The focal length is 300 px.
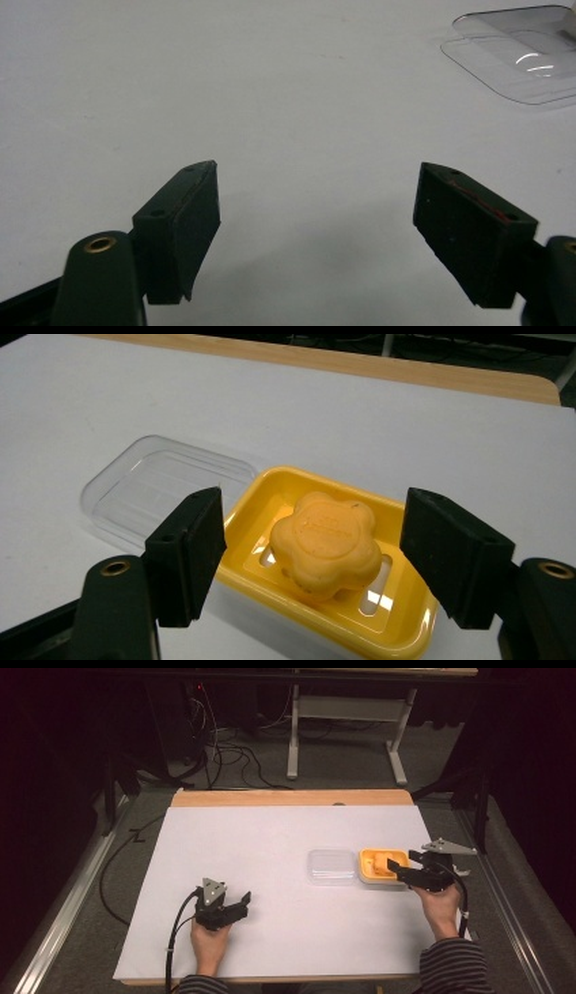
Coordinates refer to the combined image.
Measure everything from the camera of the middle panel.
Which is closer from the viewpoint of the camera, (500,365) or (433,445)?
(433,445)

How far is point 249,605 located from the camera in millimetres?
189

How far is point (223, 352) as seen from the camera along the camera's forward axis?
0.431 metres

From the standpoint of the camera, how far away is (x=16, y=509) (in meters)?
0.256

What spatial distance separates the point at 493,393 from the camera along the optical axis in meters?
0.332

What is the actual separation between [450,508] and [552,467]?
0.762 feet

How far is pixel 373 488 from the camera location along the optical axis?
0.787 feet

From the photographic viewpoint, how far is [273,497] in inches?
8.58

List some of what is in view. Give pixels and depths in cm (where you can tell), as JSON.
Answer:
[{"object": "yellow soap dish", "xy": [340, 605], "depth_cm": 17.5}, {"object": "clear plastic lid", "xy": [163, 493]}, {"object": "orange flower-shaped soap", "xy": [326, 542], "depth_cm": 16.0}]

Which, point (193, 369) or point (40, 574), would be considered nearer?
point (40, 574)

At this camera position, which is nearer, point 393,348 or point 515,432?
point 515,432

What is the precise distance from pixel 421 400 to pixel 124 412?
12.95 inches

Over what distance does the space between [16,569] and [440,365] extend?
48.3cm

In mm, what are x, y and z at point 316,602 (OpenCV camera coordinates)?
(17, 61, 172)

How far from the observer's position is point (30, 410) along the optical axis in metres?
0.352

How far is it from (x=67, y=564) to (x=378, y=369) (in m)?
0.386

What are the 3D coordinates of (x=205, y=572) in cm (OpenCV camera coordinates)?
(-2.2, 2.1, 8.2)

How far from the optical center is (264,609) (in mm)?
187
